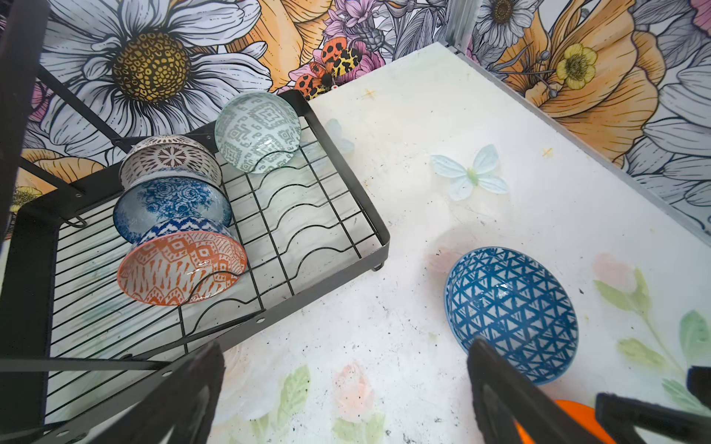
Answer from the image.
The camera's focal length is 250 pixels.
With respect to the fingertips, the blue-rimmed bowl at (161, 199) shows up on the left side of the frame.
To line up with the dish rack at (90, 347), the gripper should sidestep left.
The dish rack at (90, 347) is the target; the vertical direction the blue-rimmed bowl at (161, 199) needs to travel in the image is down.
